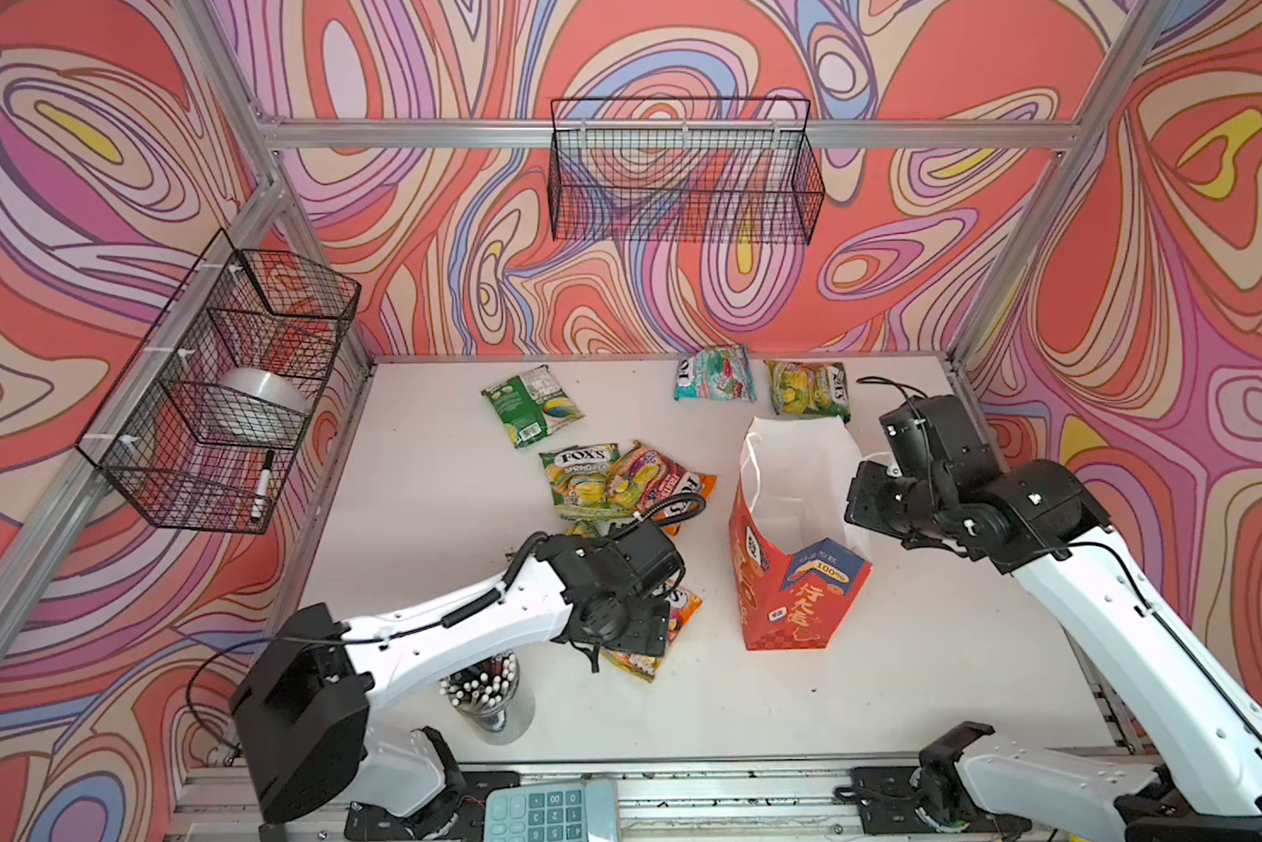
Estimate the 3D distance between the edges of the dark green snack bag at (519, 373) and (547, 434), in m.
0.139
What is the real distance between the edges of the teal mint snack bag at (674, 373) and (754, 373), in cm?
15.3
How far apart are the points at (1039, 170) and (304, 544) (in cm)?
133.1
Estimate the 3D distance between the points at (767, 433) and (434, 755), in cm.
52.2
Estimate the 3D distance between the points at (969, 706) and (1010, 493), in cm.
51.3
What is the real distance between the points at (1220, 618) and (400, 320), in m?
1.296
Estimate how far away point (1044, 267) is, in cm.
104.1
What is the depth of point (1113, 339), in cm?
87.3
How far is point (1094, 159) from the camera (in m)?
0.932
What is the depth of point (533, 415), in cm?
111.6
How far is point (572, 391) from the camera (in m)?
1.169
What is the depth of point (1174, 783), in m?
0.422
